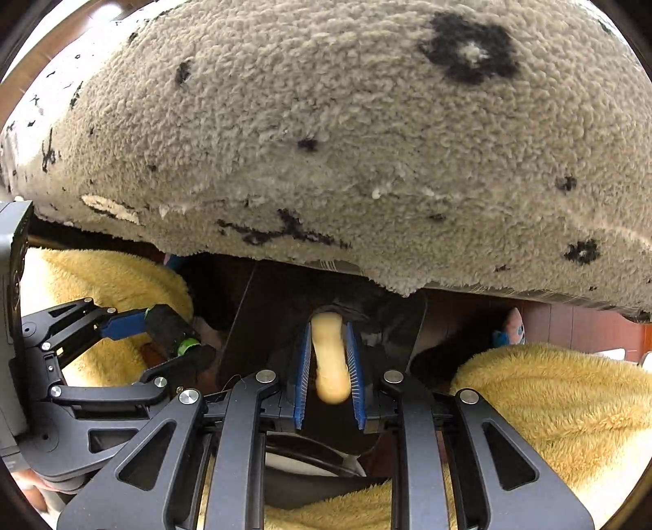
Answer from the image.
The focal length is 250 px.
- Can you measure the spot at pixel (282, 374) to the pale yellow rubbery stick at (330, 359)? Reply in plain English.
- They're about 2.5 centimeters apart.
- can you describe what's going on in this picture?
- a black gripper with blue pads is at the bottom of the view, with a pale yellow object between its jaws. a big fuzzy beige surface with black marks fills the top, and there's fluffy yellow fabric on both sides lower down. some reddish-brown flooring shows in the gaps.
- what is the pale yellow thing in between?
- it's between the two blue pads of the gripper.
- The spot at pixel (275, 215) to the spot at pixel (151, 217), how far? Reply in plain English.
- Estimated: 12.7 centimeters.
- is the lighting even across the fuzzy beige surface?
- no, it's much brighter at the upper left, where it looks washed out.
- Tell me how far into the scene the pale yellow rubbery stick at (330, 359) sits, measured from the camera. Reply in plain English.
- Roughly 10.1 centimeters.
